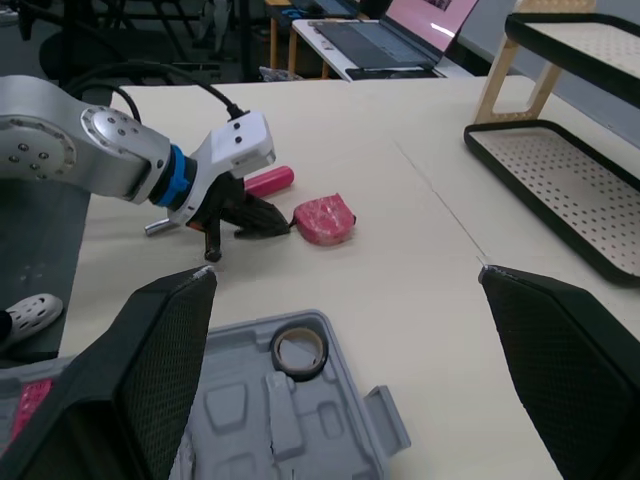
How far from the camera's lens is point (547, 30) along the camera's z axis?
1.536 ft

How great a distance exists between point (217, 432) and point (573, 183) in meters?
0.513

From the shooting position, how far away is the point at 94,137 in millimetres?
262

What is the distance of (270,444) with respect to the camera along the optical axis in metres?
0.251

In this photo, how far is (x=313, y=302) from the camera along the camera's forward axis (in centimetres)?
34.6

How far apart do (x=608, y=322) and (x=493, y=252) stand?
1.229 ft

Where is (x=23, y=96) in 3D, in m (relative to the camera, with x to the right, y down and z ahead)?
(-0.184, -0.090, 0.239)

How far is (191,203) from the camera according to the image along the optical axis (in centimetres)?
31.2

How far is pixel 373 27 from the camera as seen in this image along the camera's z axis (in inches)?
48.56

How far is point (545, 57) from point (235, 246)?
1.386 feet

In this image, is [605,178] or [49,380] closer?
[49,380]

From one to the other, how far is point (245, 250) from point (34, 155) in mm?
186

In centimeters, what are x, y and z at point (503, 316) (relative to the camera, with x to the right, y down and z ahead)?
(4.4, 1.8, 9.3)

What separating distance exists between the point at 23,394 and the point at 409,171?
45.2 centimetres

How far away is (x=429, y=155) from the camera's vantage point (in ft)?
1.820

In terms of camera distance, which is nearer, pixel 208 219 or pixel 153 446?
pixel 153 446

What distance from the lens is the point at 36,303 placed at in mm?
1068

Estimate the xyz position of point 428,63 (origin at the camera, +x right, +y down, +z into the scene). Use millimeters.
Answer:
(294, -491, 1065)

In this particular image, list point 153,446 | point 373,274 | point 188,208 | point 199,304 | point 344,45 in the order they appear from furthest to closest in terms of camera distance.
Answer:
point 344,45
point 373,274
point 188,208
point 199,304
point 153,446

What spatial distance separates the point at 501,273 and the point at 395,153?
47.7 centimetres

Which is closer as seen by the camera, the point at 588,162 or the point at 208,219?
the point at 208,219

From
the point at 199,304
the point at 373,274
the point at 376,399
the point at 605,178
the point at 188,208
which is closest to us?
the point at 199,304

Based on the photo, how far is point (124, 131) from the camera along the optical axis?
28.0 cm
